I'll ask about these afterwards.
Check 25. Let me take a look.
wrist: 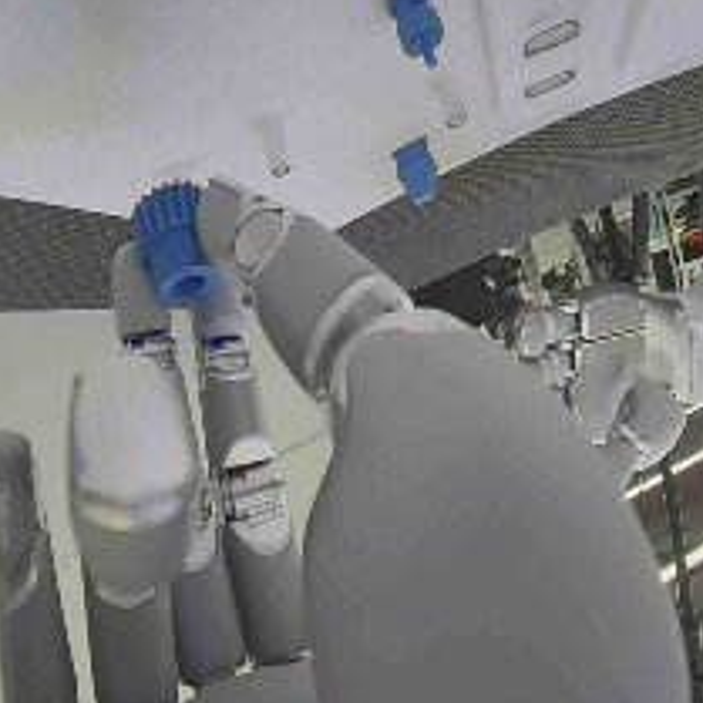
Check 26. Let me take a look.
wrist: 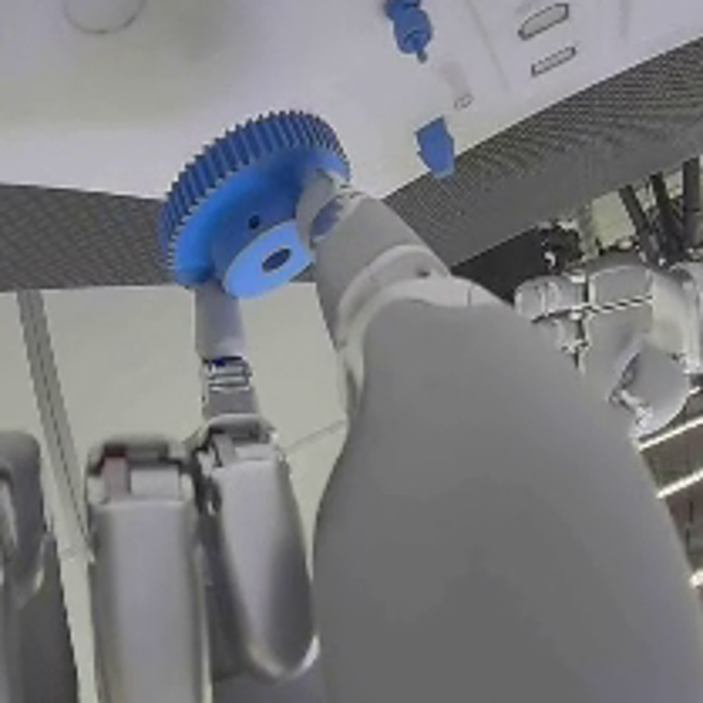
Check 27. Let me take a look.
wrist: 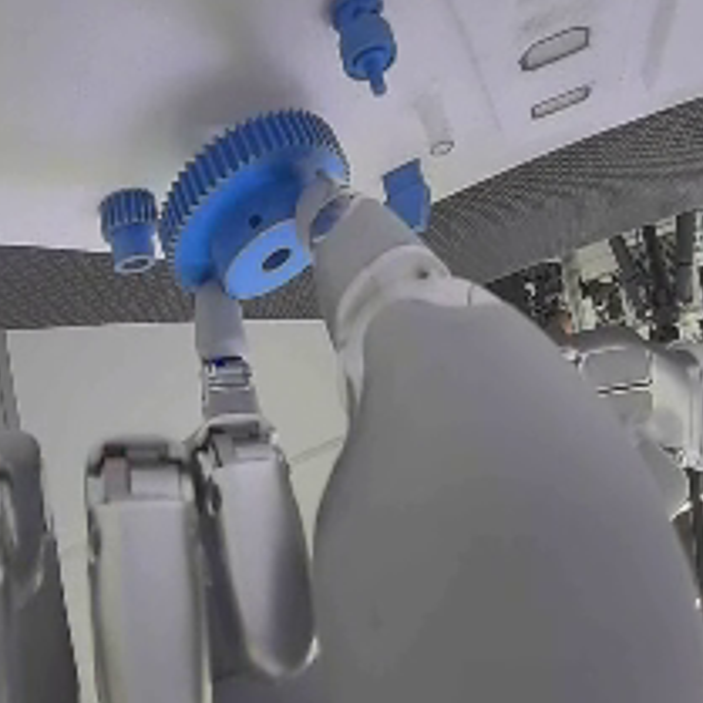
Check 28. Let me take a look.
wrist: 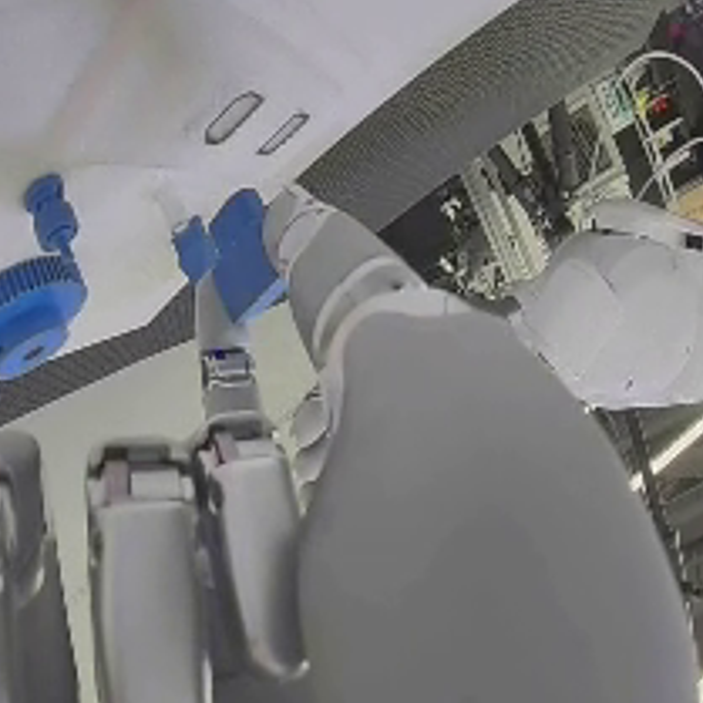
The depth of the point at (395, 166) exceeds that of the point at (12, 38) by 33.3 cm.
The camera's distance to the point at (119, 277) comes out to 22.9 cm.
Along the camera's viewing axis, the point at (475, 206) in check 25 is 40.9 cm out.
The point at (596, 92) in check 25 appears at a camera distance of 23.5 cm.
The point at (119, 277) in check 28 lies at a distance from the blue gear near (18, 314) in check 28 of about 8.0 cm.
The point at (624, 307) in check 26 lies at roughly 28.5 cm from the camera.
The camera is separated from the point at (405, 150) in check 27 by 19.6 cm.
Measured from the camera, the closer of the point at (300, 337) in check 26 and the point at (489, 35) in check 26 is the point at (489, 35) in check 26.
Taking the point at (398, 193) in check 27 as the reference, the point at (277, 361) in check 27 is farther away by 104.5 cm.
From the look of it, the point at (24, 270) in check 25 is 20.7 cm from the camera.
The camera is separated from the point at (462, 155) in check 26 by 33.2 cm.
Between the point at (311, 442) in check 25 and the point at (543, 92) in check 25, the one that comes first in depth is the point at (543, 92) in check 25.
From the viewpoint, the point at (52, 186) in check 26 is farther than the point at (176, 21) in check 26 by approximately 5.0 cm.
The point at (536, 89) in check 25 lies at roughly 20.2 cm from the camera.
